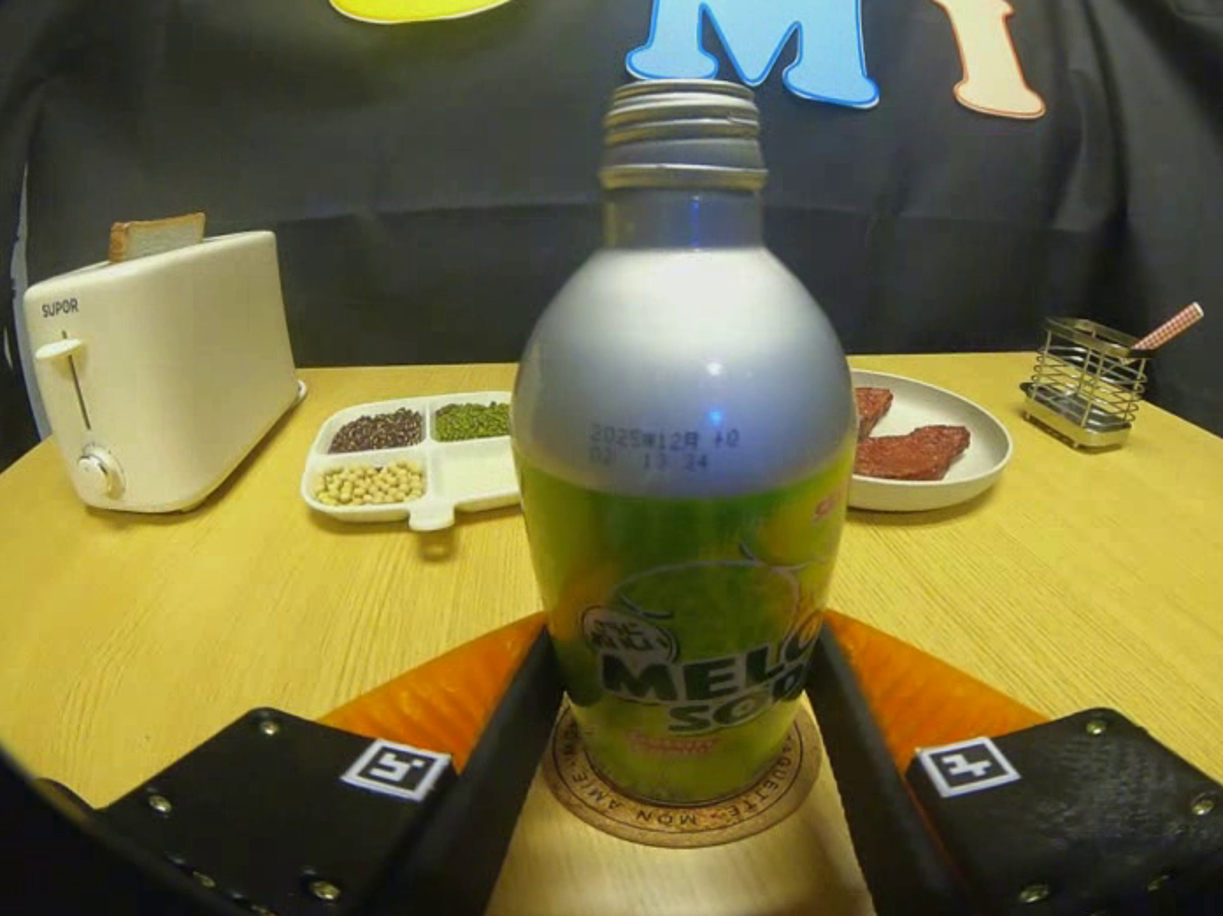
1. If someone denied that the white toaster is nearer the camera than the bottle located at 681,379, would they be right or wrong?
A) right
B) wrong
A)
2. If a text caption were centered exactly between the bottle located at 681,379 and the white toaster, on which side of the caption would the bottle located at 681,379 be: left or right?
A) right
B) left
A)
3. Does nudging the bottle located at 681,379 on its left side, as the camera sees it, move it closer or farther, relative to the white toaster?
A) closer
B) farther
B)
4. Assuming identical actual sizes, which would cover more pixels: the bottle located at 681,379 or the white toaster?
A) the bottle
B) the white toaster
A)
